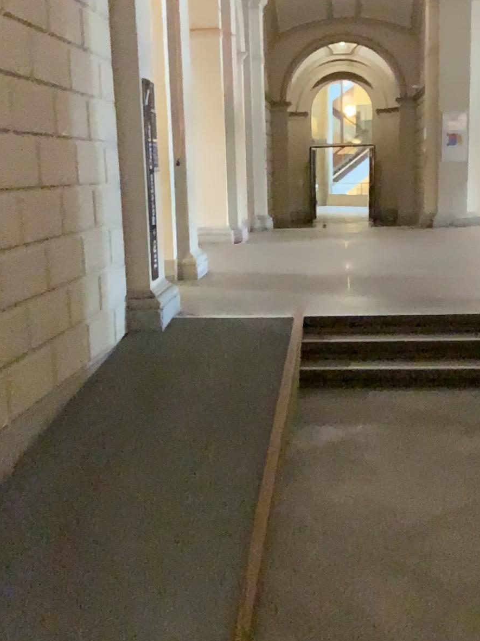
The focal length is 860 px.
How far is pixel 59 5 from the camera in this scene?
197 inches

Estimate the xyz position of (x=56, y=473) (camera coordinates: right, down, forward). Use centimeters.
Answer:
(-87, 72, 412)

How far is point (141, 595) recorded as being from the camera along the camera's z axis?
311 cm

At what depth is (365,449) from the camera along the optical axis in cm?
473

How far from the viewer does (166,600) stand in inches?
121

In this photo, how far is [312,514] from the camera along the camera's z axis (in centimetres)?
389

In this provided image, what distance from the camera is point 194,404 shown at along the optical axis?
4.94 m

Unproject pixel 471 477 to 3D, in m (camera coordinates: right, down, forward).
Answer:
(1.15, 0.78, 4.27)

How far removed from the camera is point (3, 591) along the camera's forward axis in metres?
3.18

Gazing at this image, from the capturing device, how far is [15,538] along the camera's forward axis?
3.53m

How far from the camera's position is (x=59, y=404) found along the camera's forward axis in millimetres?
4915

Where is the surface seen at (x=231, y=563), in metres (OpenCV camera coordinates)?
(-0.03, 0.92, 3.30)
